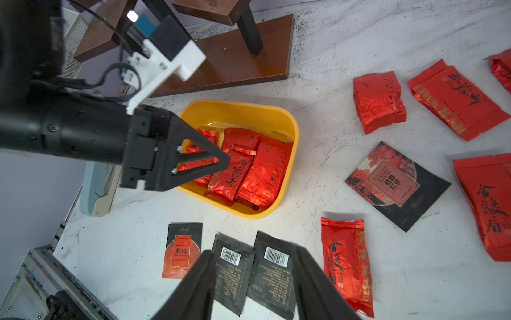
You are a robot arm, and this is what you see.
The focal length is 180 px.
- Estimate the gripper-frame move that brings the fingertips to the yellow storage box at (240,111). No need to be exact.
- Relative to the jaws and in their own frame, the yellow storage box at (240,111) is 1 inch left, 0 inches up and 10 inches forward.
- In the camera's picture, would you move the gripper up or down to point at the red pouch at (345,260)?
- Pointing the TCP at the red pouch at (345,260) means moving it in the image down.
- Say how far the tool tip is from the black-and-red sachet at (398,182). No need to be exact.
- From the fingertips, the distance to the black-and-red sachet at (398,182) comes to 10 inches.
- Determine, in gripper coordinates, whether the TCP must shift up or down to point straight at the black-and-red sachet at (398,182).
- For pointing at the black-and-red sachet at (398,182), the required vertical shift in the gripper frame is down.
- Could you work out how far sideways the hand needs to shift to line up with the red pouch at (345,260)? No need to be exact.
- Lining my fingers up with the red pouch at (345,260) takes a sideways move of 5 inches right.
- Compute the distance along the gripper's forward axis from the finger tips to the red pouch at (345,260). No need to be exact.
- Along the gripper's pointing direction, the red pouch at (345,260) lies ahead of the fingertips by 3 inches.
